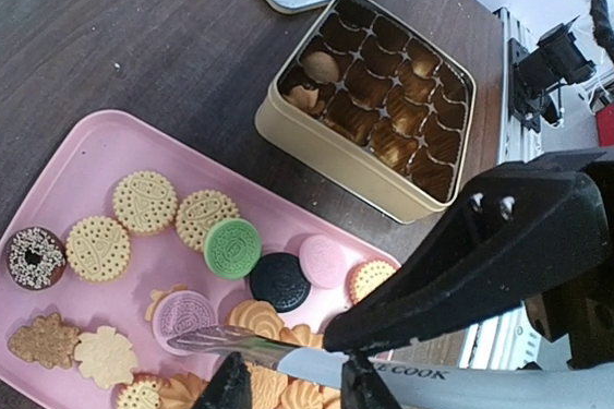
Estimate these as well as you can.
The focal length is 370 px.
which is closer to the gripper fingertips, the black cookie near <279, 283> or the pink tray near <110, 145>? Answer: the black cookie
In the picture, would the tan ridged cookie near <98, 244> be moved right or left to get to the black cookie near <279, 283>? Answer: right
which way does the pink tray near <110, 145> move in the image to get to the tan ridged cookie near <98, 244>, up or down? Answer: down
